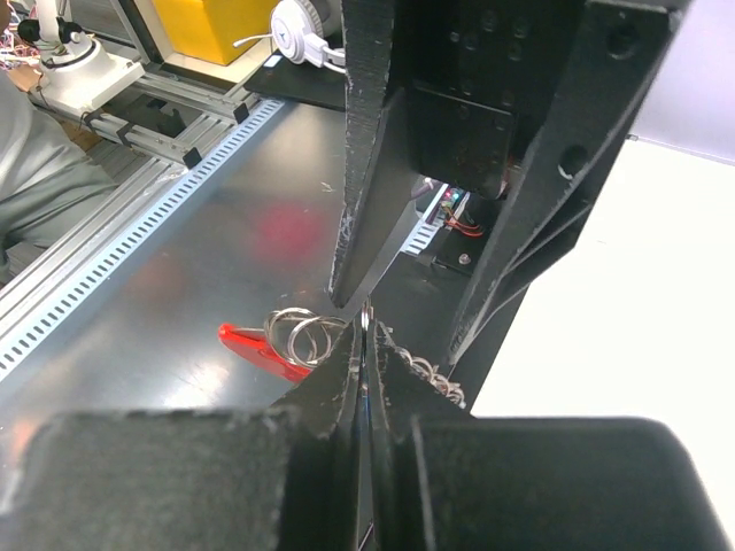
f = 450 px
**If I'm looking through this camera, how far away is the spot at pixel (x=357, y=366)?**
Approximately 10.6 cm

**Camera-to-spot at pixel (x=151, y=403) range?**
Approximately 49.2 cm

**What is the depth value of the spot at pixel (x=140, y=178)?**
Approximately 70.3 cm

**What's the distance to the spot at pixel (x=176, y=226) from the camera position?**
Approximately 64.0 cm

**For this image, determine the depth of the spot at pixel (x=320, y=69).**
Approximately 79.9 cm

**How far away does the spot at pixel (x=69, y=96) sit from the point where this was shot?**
Approximately 76.8 cm

